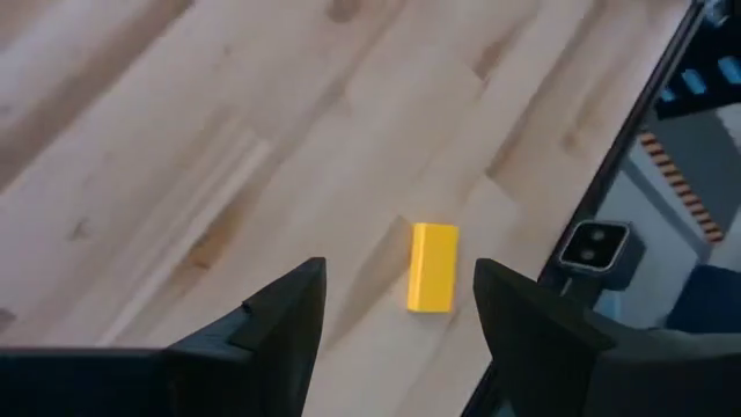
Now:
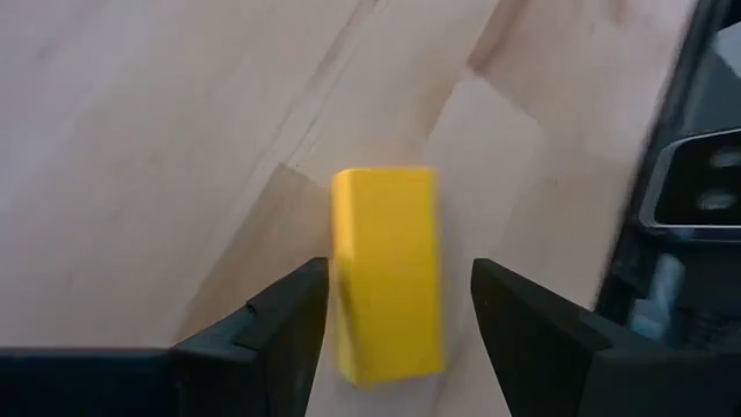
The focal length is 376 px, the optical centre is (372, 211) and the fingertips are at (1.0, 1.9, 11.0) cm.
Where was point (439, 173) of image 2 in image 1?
[460, 229]
